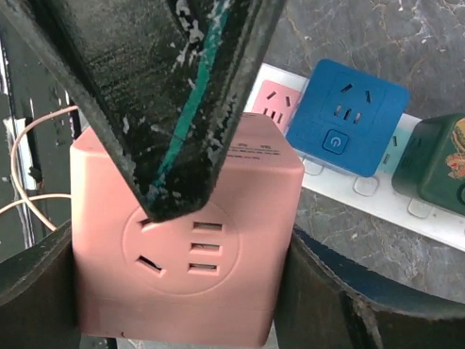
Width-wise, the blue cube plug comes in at 2.3 in.
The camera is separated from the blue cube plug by 9.9 in.
